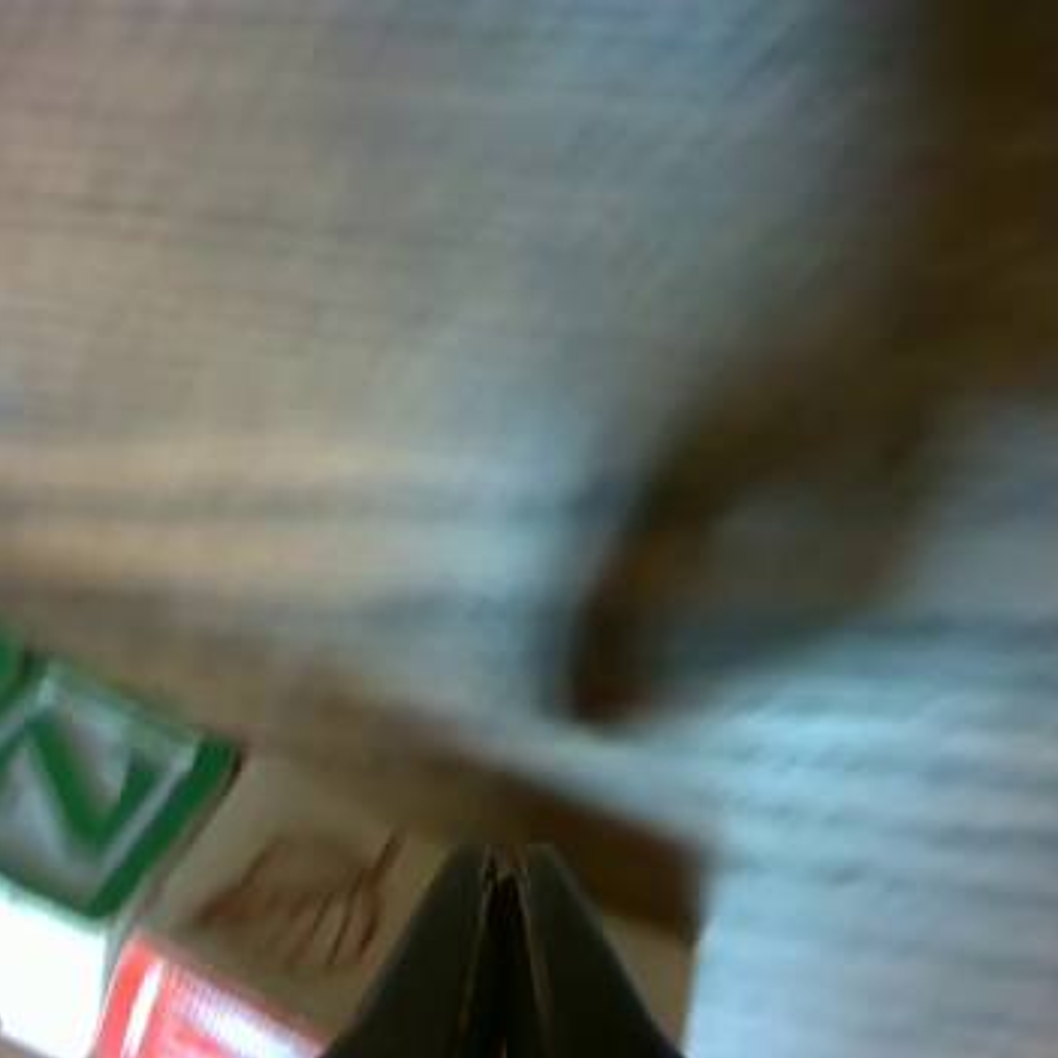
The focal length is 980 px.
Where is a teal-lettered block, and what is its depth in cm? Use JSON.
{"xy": [67, 785], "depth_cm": 11.5}
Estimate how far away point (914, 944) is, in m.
0.11
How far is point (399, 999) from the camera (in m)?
0.06
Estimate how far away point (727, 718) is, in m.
0.10
